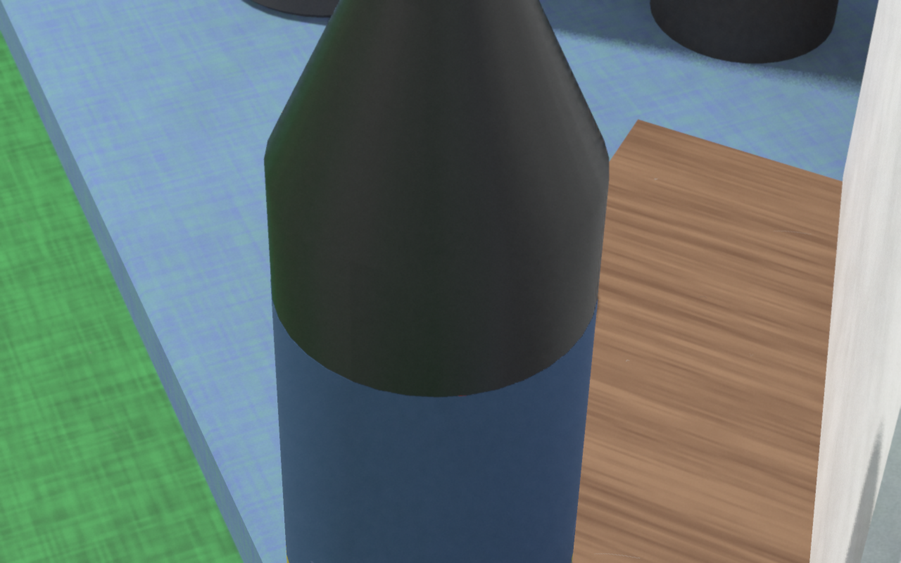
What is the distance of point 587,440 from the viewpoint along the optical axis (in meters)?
0.619

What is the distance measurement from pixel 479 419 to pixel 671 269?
261 mm

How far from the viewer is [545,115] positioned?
0.399m

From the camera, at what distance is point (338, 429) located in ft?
1.444

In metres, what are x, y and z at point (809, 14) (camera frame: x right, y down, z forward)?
(0.141, -0.105, 0.764)

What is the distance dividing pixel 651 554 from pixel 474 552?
13.6 centimetres

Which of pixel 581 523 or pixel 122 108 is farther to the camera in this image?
pixel 122 108

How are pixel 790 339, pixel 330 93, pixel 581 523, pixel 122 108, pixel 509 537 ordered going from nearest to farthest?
1. pixel 330 93
2. pixel 509 537
3. pixel 581 523
4. pixel 790 339
5. pixel 122 108

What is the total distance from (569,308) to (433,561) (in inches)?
3.03

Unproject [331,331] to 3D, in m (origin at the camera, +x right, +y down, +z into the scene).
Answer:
(-0.026, 0.011, 0.420)

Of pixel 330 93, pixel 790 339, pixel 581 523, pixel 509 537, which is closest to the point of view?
pixel 330 93

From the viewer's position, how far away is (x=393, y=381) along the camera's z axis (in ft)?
1.384

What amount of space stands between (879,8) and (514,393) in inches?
11.30

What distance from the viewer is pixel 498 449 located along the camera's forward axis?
0.439 meters

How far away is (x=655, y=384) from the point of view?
0.638 metres

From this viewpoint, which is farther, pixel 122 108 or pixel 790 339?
pixel 122 108

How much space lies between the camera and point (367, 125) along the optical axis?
393 millimetres

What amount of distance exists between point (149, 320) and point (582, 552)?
17.5 centimetres

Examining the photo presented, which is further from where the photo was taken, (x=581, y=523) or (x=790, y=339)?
(x=790, y=339)

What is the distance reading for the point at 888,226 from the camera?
486 millimetres

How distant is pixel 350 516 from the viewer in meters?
0.458

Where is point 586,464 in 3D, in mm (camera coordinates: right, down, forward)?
(43, 57, 611)

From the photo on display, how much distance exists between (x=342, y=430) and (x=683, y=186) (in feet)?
0.993
